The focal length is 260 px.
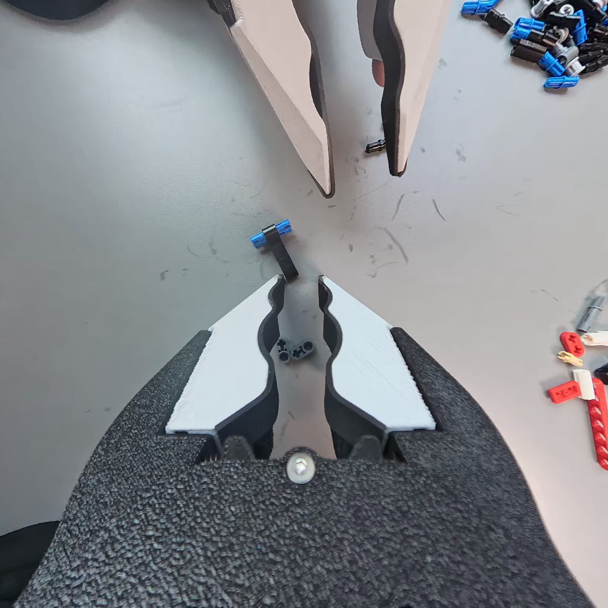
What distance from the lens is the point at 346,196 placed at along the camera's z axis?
15.5cm

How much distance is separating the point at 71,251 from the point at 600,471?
1.152 ft

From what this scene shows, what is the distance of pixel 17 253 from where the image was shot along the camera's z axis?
0.154m

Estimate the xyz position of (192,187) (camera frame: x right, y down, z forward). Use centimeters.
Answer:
(-6.8, -7.1, 15.5)

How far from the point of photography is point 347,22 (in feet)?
0.505

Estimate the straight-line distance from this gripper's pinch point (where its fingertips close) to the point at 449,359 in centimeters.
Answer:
10.2

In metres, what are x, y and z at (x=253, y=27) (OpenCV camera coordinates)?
(-0.016, -0.089, 0.083)

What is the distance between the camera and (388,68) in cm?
9.9

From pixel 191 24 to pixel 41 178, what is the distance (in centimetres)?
13.0

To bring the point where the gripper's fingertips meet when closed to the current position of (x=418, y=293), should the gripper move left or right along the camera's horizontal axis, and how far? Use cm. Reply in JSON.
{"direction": "right", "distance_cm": 7.0}

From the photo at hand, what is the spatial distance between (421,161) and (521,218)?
0.070 meters

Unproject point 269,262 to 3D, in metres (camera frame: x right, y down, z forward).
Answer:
(-0.021, -0.026, 0.156)

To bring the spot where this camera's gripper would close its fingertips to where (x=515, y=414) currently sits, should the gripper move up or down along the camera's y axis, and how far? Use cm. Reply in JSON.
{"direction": "down", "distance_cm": 8.2}

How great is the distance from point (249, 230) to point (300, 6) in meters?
0.138

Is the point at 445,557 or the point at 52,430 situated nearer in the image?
the point at 445,557

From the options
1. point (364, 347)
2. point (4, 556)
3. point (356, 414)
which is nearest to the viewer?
point (356, 414)

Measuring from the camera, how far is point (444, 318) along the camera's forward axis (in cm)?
15.6

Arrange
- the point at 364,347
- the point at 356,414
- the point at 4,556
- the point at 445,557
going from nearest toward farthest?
1. the point at 445,557
2. the point at 356,414
3. the point at 364,347
4. the point at 4,556

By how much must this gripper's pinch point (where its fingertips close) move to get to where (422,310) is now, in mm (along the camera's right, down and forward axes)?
(73, 18, 4)

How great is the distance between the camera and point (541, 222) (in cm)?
15.6

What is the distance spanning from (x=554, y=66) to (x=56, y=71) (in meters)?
0.296

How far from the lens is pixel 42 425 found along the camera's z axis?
155mm

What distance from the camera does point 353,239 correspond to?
0.156m

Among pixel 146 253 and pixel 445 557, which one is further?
pixel 146 253

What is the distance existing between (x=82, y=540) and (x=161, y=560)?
0.018 m

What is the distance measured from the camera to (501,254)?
0.156 meters

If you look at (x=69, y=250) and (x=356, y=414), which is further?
(x=69, y=250)
